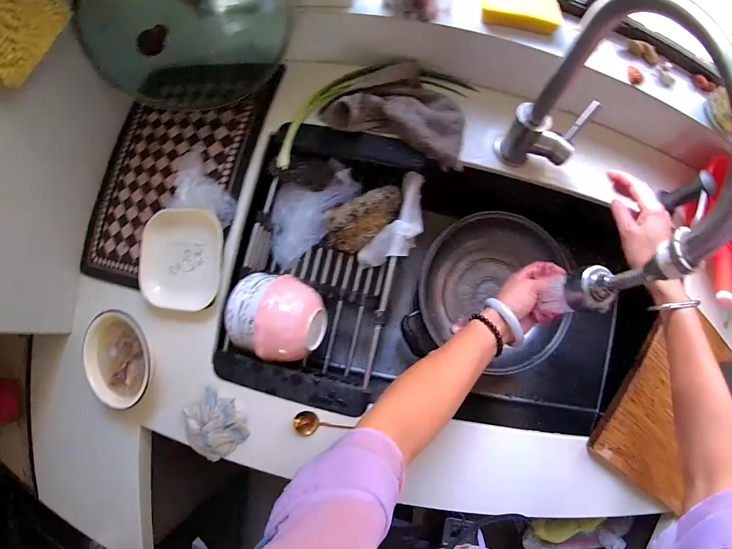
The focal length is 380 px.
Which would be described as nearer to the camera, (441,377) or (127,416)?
(441,377)

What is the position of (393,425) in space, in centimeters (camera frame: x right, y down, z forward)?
(2.4, 13.3, 31.3)

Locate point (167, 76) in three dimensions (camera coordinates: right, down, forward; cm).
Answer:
(-38.7, -38.9, 58.4)

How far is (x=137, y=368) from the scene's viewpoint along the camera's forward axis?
0.47 m

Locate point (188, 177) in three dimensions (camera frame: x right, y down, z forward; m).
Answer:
(-0.260, -0.145, 0.498)

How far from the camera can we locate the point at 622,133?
18.44 inches

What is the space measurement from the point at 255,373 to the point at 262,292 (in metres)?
0.11

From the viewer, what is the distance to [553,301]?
0.46m

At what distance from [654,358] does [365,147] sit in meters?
0.53

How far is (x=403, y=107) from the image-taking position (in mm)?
461

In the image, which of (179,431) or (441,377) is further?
(179,431)

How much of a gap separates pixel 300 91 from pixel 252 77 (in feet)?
0.36

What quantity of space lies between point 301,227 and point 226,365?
23.0cm

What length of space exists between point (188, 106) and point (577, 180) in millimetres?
660

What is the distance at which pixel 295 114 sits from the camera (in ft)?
1.72

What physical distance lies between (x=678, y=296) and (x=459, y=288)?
15.65 inches

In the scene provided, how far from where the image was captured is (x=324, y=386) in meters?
0.47

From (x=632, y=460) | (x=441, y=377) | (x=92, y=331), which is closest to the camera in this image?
(x=441, y=377)

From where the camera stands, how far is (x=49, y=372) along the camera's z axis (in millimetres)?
530

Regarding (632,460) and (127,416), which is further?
(127,416)

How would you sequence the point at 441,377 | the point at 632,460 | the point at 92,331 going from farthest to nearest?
the point at 92,331 → the point at 632,460 → the point at 441,377

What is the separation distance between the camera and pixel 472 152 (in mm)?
493

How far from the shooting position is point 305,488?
249 millimetres
